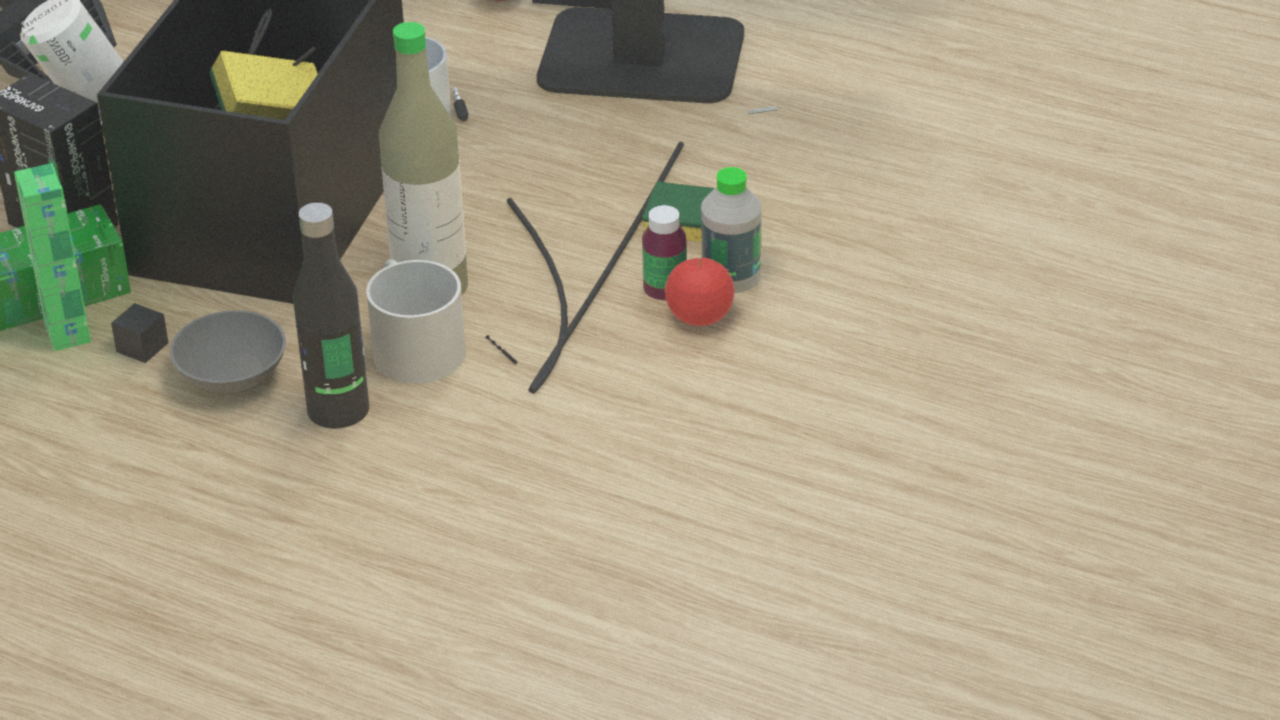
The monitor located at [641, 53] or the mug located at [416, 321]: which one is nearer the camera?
mug

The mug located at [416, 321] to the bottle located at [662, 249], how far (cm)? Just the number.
27

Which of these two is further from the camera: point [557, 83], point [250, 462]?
point [557, 83]

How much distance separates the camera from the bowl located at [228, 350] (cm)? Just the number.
263

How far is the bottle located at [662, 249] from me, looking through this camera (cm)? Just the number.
265

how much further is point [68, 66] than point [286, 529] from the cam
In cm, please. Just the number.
37

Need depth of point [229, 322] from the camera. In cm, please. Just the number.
263

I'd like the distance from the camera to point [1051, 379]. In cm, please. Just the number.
258

